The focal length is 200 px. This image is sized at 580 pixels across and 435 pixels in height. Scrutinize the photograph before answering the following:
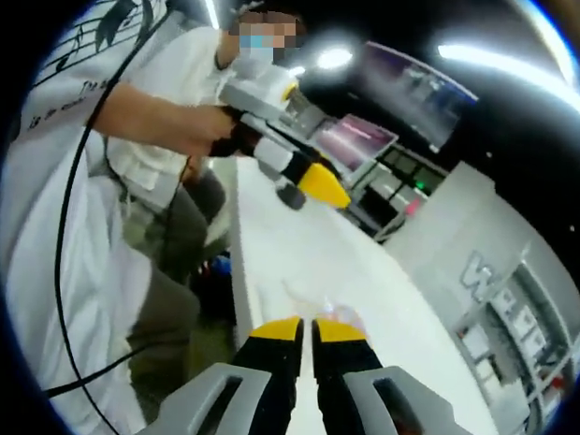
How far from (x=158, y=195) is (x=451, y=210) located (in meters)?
3.20

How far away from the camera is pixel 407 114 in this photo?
55.2cm

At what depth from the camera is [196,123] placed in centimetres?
16.4

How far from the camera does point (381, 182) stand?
4.06m

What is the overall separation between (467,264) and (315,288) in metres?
2.93

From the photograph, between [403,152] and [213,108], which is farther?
[403,152]

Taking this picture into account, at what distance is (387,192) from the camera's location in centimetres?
386.5

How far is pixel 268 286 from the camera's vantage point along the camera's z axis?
0.557 ft

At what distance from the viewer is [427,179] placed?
322.7 cm

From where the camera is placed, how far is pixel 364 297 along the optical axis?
30.3cm

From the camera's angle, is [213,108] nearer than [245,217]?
Yes

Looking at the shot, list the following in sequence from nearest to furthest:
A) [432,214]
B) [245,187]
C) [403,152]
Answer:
1. [245,187]
2. [432,214]
3. [403,152]

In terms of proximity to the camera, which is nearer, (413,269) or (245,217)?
(245,217)

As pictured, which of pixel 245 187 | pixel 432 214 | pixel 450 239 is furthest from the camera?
pixel 432 214

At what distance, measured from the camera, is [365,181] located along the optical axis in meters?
4.39

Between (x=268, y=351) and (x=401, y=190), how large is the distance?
14.170 feet

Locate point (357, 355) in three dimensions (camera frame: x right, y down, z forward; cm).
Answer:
(2.6, 5.4, 6.1)

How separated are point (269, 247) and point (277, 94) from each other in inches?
6.52

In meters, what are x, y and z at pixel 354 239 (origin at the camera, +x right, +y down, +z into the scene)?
(0.204, 0.068, 0.609)

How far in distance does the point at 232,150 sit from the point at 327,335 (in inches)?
7.53

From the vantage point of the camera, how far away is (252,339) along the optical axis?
75mm

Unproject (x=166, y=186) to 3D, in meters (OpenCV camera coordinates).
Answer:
(-0.333, -0.086, 0.455)

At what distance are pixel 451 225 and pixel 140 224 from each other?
10.459 ft
